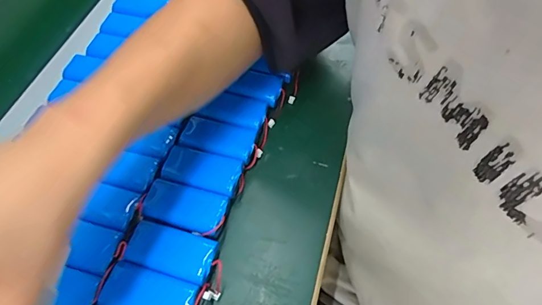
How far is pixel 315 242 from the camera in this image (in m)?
0.359

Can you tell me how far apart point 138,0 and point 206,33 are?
10.17 inches

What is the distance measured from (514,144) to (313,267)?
19.1 cm

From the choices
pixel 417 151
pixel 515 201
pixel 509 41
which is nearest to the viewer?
pixel 509 41

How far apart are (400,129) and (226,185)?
16.2cm

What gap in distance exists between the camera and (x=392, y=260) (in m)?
0.343

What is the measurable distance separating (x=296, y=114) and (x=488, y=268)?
23.4 cm

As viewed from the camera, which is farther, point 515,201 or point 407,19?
point 407,19

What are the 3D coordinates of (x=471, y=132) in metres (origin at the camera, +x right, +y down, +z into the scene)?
(0.105, -0.010, 0.227)

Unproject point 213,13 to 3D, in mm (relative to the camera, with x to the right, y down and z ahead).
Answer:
(-42, -102, 319)

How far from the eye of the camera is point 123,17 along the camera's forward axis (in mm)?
498

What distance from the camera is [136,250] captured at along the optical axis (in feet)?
1.101

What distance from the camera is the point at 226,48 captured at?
12.94 inches

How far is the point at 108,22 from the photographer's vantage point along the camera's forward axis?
48.5 centimetres

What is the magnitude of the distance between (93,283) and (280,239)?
0.146m

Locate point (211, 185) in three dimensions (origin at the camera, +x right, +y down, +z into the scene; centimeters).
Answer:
(-5.1, 2.9, 37.1)

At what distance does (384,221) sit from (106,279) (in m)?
0.213

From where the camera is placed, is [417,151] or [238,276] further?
[238,276]

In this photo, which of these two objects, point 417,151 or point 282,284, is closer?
point 417,151

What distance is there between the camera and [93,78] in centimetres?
27.7

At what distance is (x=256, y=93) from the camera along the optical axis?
1.385 feet

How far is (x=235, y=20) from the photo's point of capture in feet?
1.087

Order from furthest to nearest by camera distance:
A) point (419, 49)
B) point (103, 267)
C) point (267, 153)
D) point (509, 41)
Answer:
point (267, 153)
point (103, 267)
point (419, 49)
point (509, 41)
